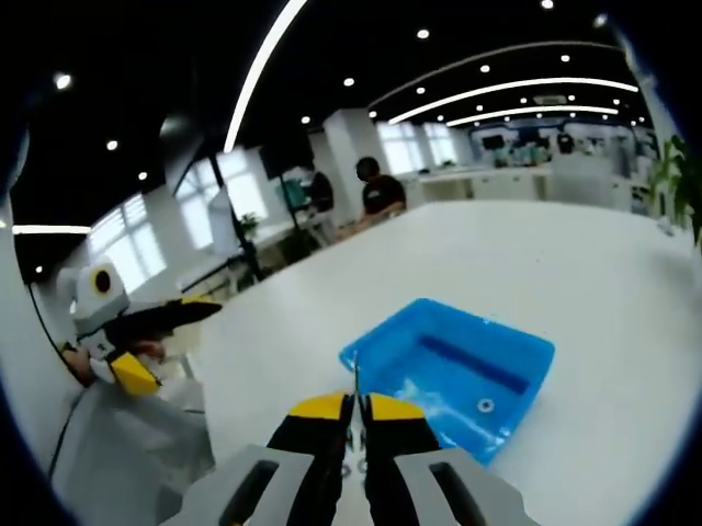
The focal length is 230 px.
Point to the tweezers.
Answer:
(357, 392)

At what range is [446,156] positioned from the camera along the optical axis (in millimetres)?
5210

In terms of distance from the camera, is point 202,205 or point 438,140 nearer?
point 202,205

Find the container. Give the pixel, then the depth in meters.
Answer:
(450, 367), 0.221 meters

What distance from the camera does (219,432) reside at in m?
0.207

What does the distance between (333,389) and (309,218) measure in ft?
6.782

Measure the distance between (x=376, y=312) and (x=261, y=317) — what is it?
0.269 m

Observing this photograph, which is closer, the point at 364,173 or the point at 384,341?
the point at 384,341

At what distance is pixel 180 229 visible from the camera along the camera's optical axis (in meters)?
2.996

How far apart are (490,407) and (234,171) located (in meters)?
4.388

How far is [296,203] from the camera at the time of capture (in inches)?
69.93

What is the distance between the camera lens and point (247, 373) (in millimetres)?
311

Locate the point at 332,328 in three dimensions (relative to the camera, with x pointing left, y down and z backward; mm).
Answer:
(34, 78, -366)

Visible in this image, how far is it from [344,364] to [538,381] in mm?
171

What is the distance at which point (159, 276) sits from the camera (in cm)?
288.8

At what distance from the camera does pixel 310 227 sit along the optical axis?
2.375 metres

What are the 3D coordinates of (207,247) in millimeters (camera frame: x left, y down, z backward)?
(2450, -545, -3317)

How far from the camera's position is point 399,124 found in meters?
4.613

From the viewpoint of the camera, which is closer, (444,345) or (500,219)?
(444,345)
